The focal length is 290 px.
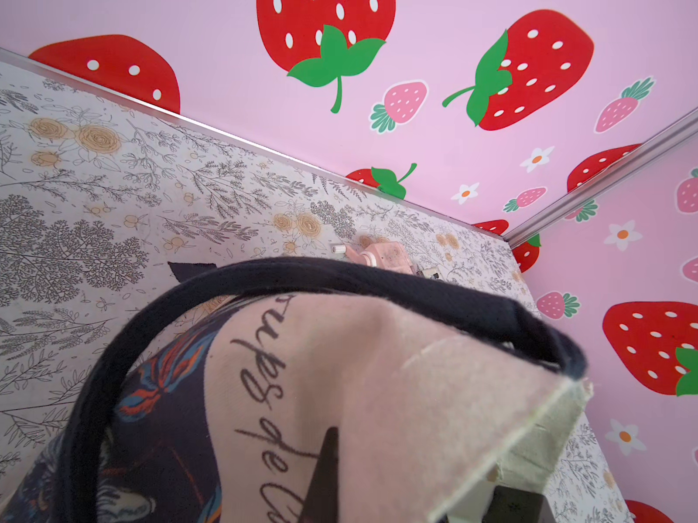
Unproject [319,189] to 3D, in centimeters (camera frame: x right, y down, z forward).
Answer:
(-4.8, -10.9, 48.5)

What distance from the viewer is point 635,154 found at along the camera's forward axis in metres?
0.626

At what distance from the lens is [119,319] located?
260mm

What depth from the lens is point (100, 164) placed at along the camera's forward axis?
31.6 cm

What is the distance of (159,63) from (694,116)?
0.897 m

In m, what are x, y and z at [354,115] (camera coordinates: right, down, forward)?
(0.008, -0.210, 0.461)

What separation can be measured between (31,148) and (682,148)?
1.009m

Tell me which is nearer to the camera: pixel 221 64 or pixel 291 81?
pixel 221 64

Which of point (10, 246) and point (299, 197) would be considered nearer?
point (10, 246)

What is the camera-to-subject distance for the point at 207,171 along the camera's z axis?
1.261 ft

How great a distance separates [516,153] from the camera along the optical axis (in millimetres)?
585

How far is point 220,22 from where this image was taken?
13.49 inches

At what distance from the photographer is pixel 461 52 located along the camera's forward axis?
0.412m

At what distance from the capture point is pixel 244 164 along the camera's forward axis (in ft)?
1.396

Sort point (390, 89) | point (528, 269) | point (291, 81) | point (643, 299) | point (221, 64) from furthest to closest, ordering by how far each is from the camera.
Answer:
1. point (528, 269)
2. point (643, 299)
3. point (390, 89)
4. point (291, 81)
5. point (221, 64)

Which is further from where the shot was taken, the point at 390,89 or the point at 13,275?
the point at 390,89

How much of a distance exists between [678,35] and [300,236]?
2.017 feet

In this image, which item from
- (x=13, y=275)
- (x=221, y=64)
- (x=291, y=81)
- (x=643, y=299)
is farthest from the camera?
(x=643, y=299)

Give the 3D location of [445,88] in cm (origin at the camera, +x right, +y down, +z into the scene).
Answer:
(14.5, -24.3, 45.0)

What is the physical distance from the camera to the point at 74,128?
12.64 inches

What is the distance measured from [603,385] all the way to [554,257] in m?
0.287

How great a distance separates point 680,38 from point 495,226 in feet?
1.351

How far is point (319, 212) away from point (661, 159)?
2.317 ft
